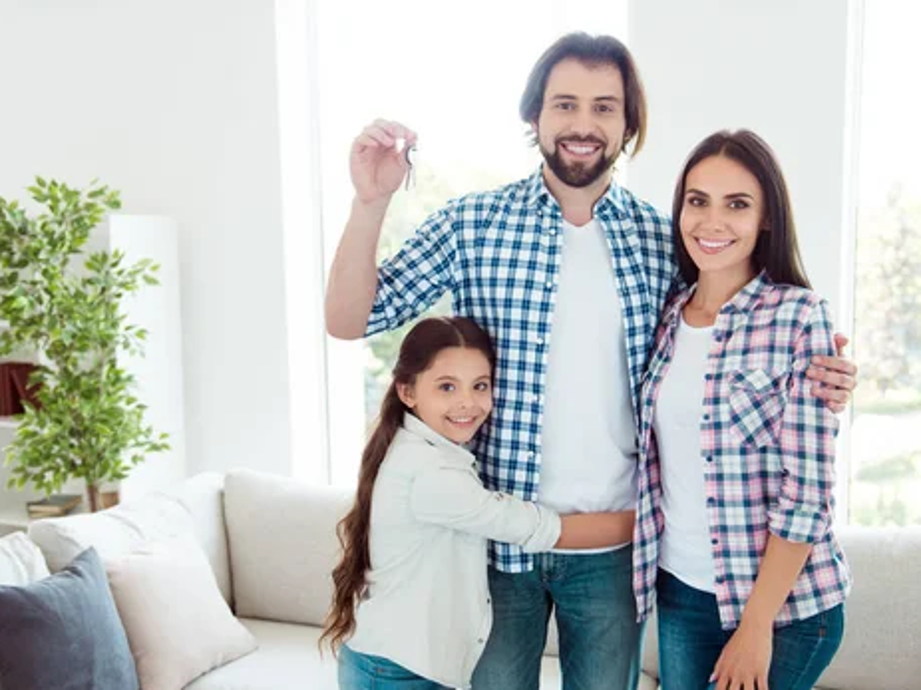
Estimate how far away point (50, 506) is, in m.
3.848
